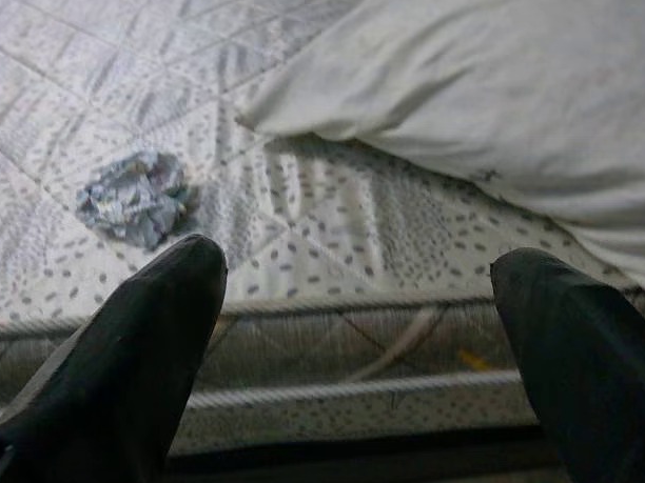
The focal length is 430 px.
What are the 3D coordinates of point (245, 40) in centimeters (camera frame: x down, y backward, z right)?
(-25.4, -53.6, -9.8)

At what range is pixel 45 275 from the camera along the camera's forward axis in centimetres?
31.0

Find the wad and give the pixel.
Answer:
(132,197)

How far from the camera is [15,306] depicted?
0.968ft

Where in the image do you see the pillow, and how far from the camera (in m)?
(458,93), 0.294 m

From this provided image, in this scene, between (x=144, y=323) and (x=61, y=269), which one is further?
(x=61, y=269)

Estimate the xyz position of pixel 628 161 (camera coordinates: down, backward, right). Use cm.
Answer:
(-4.8, -25.5, 18.3)

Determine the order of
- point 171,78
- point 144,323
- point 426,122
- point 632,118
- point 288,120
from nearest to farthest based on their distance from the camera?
point 144,323 → point 632,118 → point 426,122 → point 288,120 → point 171,78

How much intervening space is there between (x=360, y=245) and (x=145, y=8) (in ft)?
1.79

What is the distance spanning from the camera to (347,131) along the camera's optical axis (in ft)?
1.08

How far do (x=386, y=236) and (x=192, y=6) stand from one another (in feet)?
1.69

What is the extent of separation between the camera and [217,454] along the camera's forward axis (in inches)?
16.09

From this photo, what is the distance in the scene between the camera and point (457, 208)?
0.33m

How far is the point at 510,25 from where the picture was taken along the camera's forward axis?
0.927ft

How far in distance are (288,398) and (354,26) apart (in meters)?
0.29

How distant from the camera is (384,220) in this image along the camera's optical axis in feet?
1.07

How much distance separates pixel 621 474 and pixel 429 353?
0.24 m

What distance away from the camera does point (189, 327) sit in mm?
83

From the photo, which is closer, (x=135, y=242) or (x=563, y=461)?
(x=563, y=461)
